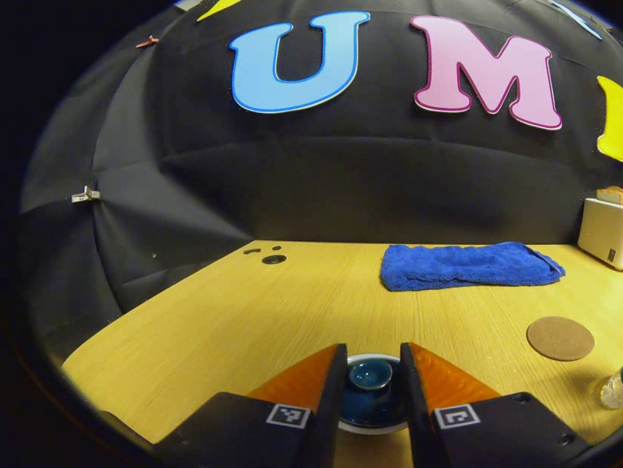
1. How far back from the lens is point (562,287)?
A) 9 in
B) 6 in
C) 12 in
A
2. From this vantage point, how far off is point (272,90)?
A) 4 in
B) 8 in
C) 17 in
C
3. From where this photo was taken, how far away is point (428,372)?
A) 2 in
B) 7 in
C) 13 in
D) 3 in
D
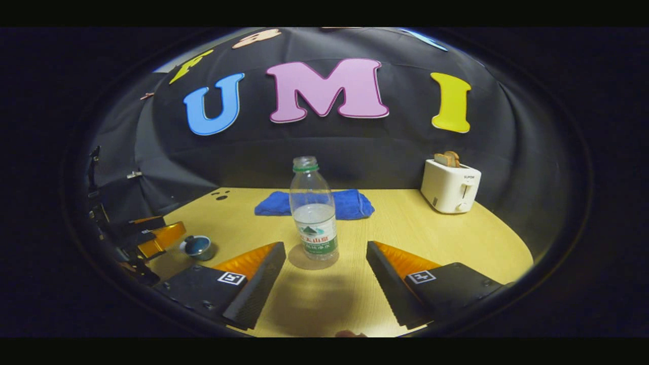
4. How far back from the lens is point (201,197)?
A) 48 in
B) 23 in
B
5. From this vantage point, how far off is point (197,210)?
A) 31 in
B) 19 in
B
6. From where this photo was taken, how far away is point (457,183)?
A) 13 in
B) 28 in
A
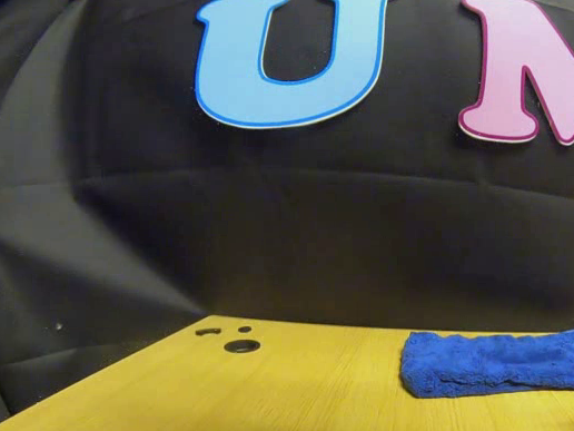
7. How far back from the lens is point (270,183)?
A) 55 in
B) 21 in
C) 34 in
B
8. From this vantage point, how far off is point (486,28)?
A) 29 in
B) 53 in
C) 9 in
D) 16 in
D
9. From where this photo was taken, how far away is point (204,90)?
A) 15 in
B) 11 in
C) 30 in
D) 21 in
D
